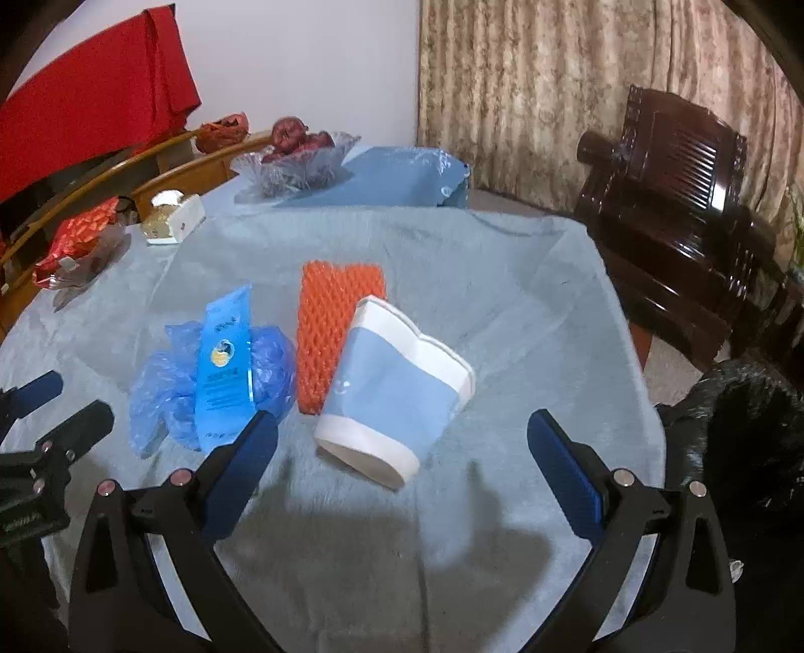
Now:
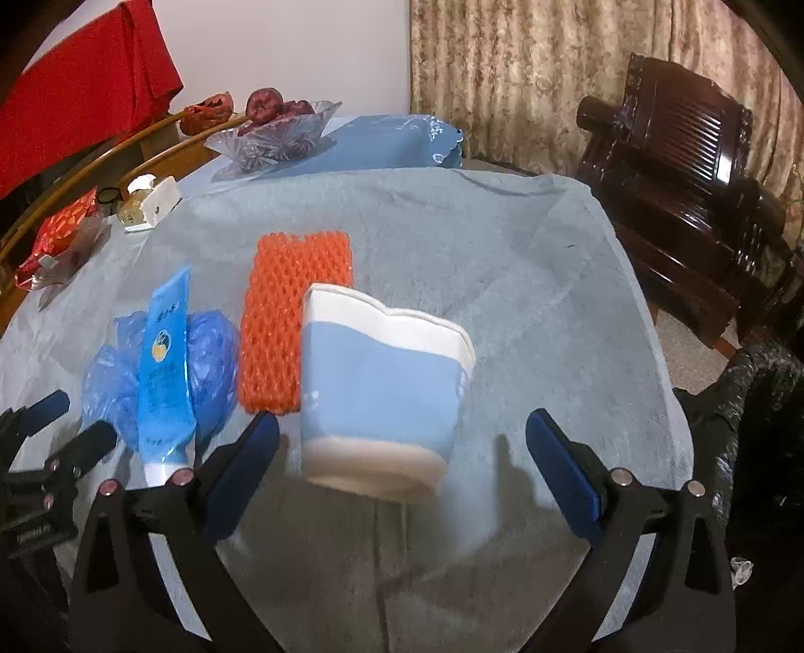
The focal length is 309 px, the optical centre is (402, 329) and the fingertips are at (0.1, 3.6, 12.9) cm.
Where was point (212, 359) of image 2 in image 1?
[274, 367]
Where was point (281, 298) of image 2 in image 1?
[330, 319]
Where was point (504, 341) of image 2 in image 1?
[512, 360]
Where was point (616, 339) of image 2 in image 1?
[602, 357]
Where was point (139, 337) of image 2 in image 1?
[195, 344]
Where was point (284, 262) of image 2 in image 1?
[330, 288]
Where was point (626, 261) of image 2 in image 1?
[613, 295]
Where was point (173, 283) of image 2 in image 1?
[231, 298]
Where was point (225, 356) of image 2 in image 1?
[285, 364]
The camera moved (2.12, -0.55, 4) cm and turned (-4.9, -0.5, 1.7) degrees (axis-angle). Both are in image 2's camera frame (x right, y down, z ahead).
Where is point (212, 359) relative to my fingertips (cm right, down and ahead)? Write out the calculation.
Match in image 1: (274, 367)
Lens distortion: too large to triangulate
Estimated depth ≈ 13.6 cm
Right of the camera ≈ -9.7 cm
Down from the camera ≈ 1.6 cm
Offset = (right, down, depth) - fingertips = (-9.7, 1.6, 13.6) - (0.1, 3.6, 12.9) = (-9.8, -2.0, 0.7) cm
Between the fingers? no
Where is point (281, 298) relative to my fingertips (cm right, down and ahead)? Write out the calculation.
Match in image 1: (330, 319)
Lens distortion: too large to triangulate
Estimated depth ≈ 16.5 cm
Right of the camera ≈ -6.9 cm
Down from the camera ≈ -1.7 cm
Offset = (right, down, depth) - fingertips = (-6.9, -1.7, 16.5) - (0.1, 3.6, 12.9) = (-7.0, -5.3, 3.6) cm
Between the fingers? no
